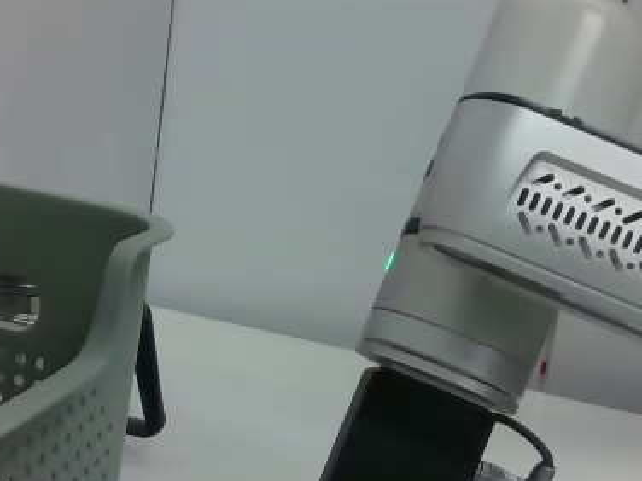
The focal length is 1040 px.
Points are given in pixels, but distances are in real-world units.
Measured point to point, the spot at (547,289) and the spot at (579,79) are 68 mm apart.
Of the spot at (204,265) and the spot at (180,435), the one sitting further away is the spot at (204,265).
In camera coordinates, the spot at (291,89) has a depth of 953 mm.
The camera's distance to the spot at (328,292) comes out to 982 mm.
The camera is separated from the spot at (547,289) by 305 mm.
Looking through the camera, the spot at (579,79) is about 326 mm away.
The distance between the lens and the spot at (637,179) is 306 mm.
